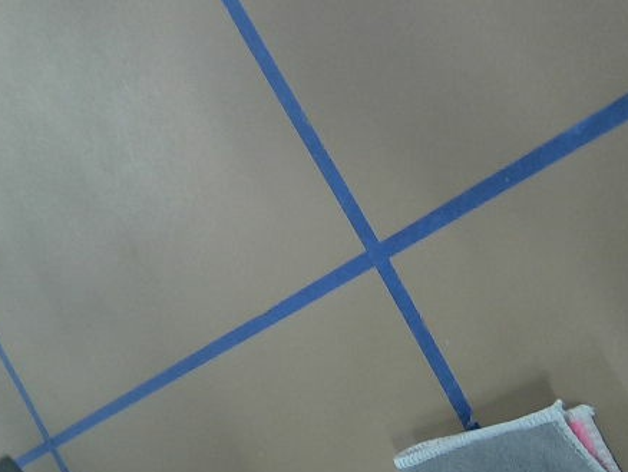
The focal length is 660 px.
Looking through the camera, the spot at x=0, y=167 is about 54 centimeters away.
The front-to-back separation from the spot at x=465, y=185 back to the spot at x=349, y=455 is 8 centimeters.
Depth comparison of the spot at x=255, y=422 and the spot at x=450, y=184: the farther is the spot at x=255, y=422.
